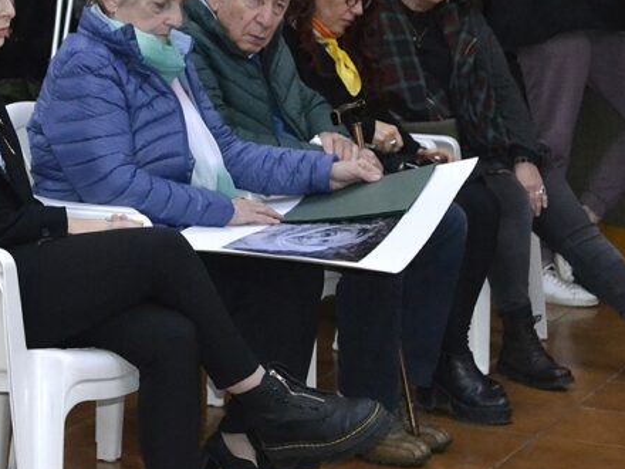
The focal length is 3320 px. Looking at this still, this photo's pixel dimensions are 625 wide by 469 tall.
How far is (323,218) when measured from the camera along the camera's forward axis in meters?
6.61

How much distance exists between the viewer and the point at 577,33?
1036 cm

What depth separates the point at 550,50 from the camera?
408 inches

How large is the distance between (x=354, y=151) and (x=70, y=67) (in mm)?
1090

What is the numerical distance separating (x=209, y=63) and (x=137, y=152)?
2.55 ft

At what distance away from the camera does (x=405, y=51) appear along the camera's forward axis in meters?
8.37

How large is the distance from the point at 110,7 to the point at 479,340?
221 cm

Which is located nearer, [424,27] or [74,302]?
[74,302]

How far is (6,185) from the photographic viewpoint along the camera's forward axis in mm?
6001

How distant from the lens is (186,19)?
742cm

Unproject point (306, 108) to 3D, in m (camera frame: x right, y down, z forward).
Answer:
(-0.01, -0.29, 7.75)

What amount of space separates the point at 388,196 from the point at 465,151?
1963 mm

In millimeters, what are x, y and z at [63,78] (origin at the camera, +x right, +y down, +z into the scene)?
(-488, -305, 6492)

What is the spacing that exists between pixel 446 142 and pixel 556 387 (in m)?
0.70

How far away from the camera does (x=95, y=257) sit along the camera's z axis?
5.74m

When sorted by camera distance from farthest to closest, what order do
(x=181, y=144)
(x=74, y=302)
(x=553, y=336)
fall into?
(x=553, y=336) → (x=181, y=144) → (x=74, y=302)

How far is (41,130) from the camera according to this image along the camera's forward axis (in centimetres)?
661

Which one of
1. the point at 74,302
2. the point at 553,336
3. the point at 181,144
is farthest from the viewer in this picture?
the point at 553,336

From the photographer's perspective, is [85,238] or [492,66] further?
[492,66]

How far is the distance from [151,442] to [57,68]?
106cm

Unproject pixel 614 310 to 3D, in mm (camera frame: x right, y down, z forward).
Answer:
(882, 222, 9724)

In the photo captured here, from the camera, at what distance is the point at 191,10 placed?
7375 mm

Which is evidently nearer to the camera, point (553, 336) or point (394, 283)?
point (394, 283)
